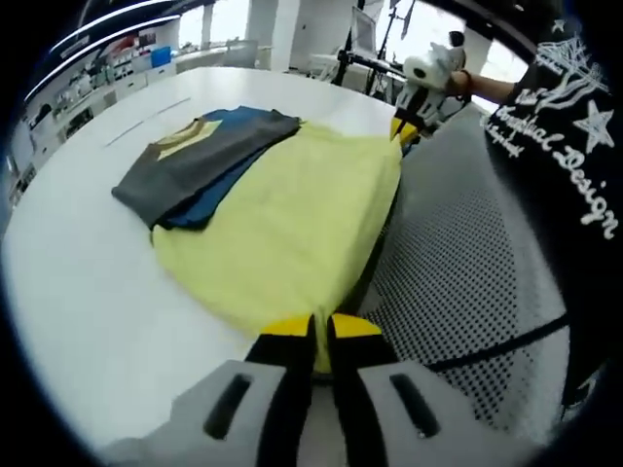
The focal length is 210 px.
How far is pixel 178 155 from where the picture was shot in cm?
23.7

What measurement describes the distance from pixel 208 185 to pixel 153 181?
0.289ft

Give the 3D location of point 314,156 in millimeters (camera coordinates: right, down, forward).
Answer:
(-6, -106, 284)

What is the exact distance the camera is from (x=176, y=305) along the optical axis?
0.468 ft

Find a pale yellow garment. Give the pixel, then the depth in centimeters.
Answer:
[293,214], 20.7 centimeters

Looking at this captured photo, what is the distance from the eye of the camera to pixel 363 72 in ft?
5.091

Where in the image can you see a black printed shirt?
[568, 164]

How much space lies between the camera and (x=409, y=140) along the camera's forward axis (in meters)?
0.302

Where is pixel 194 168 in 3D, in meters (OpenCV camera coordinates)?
(-0.162, -0.079, 0.221)

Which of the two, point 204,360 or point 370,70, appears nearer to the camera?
point 204,360

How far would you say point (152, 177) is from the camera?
202mm

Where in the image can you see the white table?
(88, 292)

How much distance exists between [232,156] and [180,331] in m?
0.226

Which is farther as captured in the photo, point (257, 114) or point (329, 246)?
point (257, 114)

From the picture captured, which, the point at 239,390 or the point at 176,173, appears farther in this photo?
the point at 176,173

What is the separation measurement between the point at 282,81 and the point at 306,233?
0.664 meters

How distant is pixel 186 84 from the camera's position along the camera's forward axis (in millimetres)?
523

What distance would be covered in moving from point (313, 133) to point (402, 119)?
0.520 feet

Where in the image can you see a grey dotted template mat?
(458, 263)

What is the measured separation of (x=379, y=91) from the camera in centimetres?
190.2

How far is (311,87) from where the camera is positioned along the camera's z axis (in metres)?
0.567
